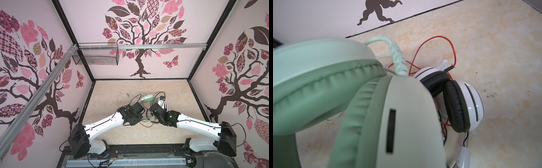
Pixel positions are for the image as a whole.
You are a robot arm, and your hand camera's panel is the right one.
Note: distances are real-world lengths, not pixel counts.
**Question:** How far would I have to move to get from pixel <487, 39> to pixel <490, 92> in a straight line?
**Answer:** The direct distance between pixel <487, 39> and pixel <490, 92> works out to 18 centimetres.

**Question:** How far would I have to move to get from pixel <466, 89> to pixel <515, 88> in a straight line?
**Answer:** The direct distance between pixel <466, 89> and pixel <515, 88> works out to 18 centimetres.

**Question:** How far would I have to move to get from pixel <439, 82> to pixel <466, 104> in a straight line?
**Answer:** The direct distance between pixel <439, 82> and pixel <466, 104> works out to 6 centimetres.

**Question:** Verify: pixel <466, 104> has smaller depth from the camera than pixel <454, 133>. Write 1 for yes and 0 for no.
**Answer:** 1

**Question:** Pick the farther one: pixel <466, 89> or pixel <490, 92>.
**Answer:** In terms of distance to the camera, between pixel <466, 89> and pixel <490, 92> the larger belongs to pixel <490, 92>.

